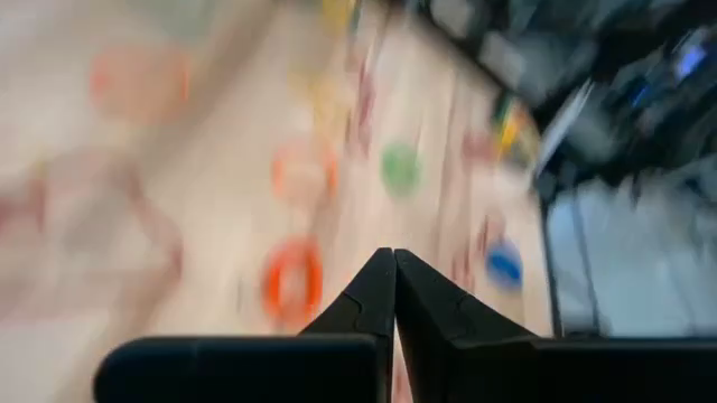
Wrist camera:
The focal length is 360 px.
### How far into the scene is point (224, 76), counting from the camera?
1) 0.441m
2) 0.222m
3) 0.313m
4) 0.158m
3

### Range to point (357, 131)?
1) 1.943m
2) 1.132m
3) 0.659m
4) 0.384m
4

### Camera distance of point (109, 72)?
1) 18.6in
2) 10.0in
2

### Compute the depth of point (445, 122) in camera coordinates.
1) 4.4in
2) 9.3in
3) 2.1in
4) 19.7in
4

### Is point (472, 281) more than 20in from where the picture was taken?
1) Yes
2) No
2

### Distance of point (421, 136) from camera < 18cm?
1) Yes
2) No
2

